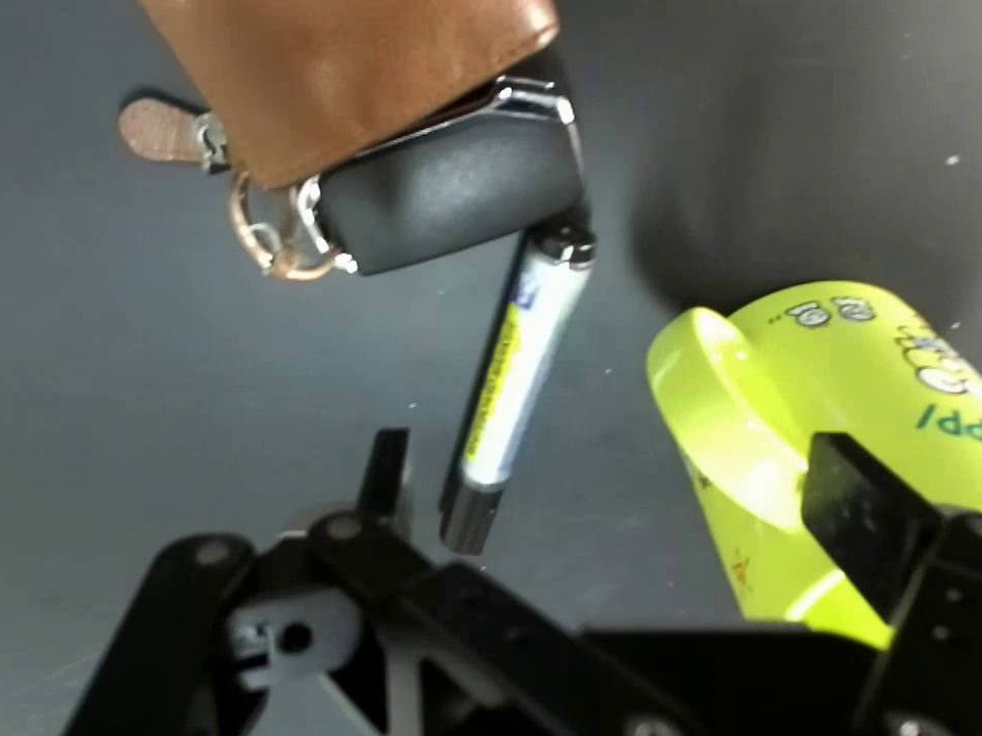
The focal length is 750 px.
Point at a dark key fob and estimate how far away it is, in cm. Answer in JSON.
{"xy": [453, 185], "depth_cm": 19.3}
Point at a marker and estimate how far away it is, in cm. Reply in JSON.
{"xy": [553, 272], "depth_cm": 20.7}
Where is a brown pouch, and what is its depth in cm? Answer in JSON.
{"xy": [321, 73], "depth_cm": 16.0}
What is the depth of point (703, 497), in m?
0.22
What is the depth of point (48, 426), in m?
0.25
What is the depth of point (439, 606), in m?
0.09
